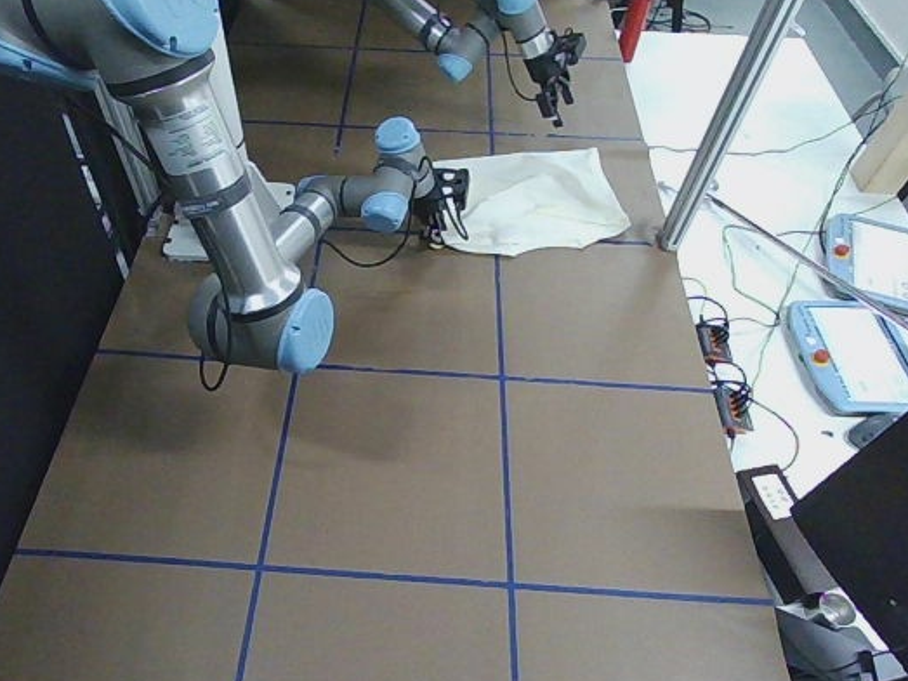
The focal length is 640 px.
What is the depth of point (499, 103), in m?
1.78
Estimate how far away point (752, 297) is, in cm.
149.9
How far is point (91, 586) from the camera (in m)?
1.00
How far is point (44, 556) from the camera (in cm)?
102.7
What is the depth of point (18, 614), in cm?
97.8
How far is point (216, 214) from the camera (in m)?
0.74
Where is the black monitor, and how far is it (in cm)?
(877, 516), 86.1 cm
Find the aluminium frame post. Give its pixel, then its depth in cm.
(723, 131), 119.0 cm
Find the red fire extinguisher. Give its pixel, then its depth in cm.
(639, 11), 196.9 cm
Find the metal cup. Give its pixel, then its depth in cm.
(839, 608), 106.1 cm
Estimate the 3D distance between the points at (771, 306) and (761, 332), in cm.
9.1
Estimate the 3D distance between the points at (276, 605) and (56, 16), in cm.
79.4
